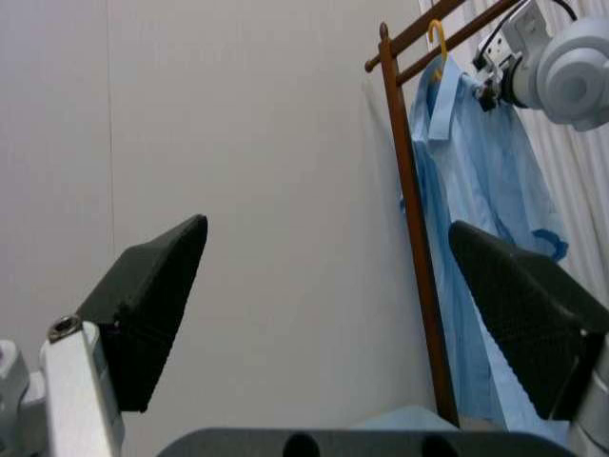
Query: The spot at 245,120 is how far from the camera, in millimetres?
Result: The depth is 694 millimetres.
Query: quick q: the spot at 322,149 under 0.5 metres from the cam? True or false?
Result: false
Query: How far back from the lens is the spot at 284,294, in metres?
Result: Roughly 0.690 metres from the viewpoint.
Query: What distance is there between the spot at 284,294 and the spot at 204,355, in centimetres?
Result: Roughly 19.4 centimetres in a straight line.
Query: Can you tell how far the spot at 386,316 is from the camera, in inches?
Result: Its depth is about 33.6 inches.
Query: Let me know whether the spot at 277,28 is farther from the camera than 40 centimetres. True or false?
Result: true
